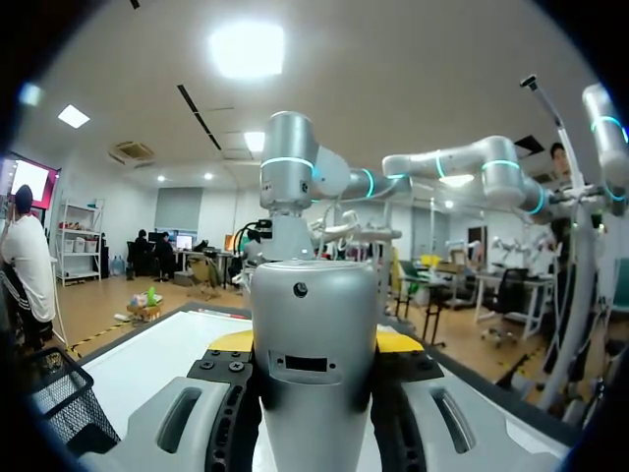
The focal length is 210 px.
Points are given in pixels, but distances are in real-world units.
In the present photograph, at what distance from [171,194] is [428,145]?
5900mm

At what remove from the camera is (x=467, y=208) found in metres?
4.354

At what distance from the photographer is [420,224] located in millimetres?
4419

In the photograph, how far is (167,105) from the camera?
5.343ft

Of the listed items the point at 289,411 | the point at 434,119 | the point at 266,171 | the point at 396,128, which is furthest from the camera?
the point at 396,128

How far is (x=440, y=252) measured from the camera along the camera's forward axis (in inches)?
171.34

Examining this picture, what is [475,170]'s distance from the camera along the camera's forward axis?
453mm

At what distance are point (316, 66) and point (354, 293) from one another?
213.2 centimetres

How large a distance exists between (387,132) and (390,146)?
392 millimetres

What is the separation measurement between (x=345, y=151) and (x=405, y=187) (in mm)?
2898

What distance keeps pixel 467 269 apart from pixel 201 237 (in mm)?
6073

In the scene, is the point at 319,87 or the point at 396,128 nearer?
the point at 319,87

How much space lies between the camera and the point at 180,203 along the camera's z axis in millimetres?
4484

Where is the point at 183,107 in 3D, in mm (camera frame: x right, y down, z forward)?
(-1709, -1703, 1768)

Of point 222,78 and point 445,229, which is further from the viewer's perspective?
point 445,229

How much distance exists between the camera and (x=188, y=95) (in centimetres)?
157.7

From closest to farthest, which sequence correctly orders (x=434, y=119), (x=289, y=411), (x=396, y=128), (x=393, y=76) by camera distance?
1. (x=289, y=411)
2. (x=393, y=76)
3. (x=434, y=119)
4. (x=396, y=128)

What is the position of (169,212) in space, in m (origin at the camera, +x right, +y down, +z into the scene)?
(-3.960, -0.807, 4.419)

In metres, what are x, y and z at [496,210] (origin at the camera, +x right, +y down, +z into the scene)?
(4.439, -0.816, 3.768)

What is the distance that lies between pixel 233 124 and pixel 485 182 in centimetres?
298.6

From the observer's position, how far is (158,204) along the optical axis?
436.9 cm

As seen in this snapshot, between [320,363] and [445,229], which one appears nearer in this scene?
[320,363]

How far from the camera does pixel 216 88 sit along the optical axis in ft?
5.193
